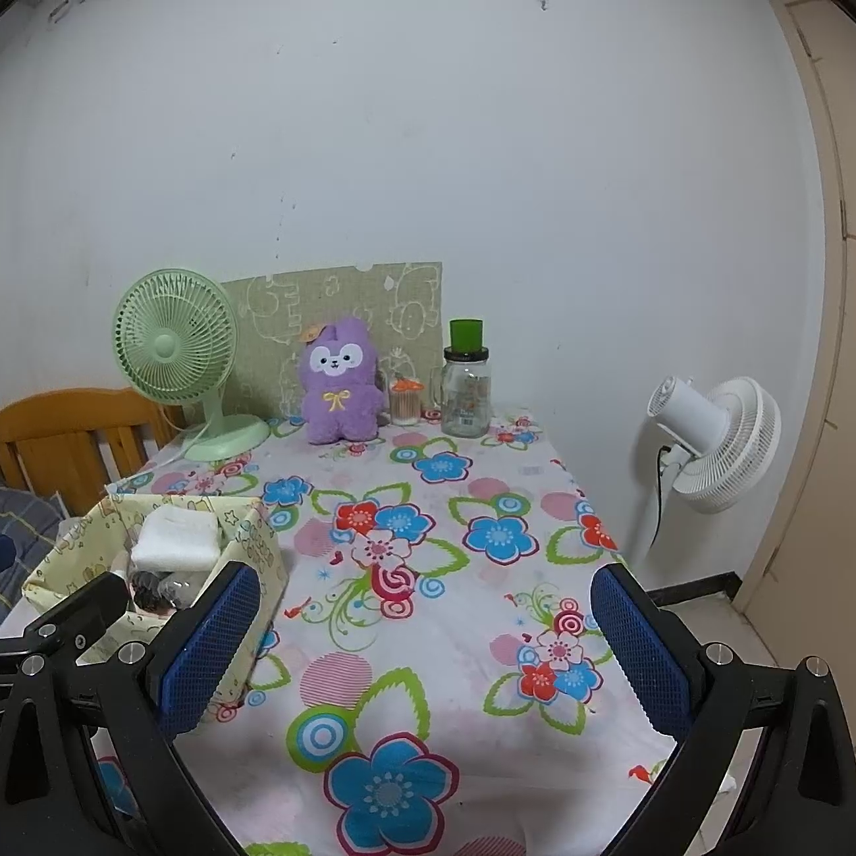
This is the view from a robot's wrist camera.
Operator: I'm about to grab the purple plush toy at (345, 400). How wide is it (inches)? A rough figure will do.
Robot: Approx. 5 in
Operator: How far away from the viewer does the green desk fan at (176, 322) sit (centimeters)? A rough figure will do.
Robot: Approx. 49 cm
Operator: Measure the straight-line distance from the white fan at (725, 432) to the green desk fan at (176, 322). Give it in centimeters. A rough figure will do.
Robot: Approx. 95 cm
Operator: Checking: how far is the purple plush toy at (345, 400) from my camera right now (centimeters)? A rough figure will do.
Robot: Approx. 65 cm
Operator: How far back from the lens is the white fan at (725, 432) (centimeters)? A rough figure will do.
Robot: Approx. 61 cm
